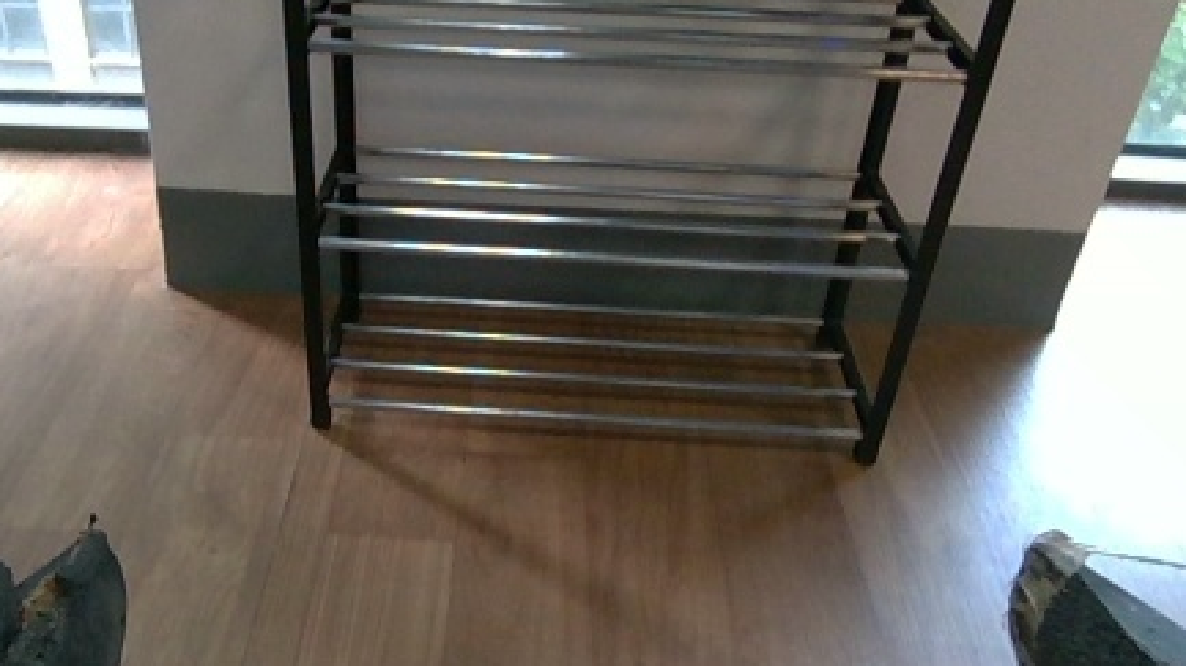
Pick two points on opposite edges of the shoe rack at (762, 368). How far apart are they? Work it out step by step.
Real size ≈ 48.9 cm
Edges: (286, 60), (992, 72)
Size in the image = √((992 - 286)² + (72 - 60)²) = 706 px
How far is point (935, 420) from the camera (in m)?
0.956
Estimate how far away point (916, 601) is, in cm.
78.2
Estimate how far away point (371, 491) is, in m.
0.879
